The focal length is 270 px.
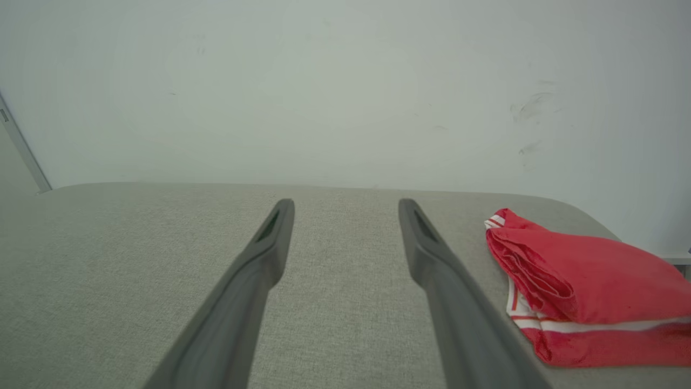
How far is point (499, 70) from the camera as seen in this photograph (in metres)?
0.53

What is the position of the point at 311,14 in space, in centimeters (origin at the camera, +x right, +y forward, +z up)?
(-6.5, 53.6, 36.7)

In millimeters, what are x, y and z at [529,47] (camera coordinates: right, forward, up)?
(367, 504, 286)

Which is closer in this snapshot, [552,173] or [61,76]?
[552,173]

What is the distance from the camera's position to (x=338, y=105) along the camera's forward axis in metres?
0.61

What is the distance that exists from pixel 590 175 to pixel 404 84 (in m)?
0.48

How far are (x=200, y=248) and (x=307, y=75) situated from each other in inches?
16.93

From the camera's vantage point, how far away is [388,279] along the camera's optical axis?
278 mm

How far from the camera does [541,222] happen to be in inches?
14.50

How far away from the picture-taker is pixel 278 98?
0.62 m

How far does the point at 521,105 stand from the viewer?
1.809 feet

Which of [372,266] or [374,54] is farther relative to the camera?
[374,54]

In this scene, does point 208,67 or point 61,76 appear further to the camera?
point 61,76

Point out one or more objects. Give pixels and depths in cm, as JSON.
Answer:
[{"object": "garment", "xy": [582, 286], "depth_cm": 21.7}]

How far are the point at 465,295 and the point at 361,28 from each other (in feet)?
1.93

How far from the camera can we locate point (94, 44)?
0.63 m

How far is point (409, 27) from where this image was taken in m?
0.52

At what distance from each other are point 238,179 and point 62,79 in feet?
1.81
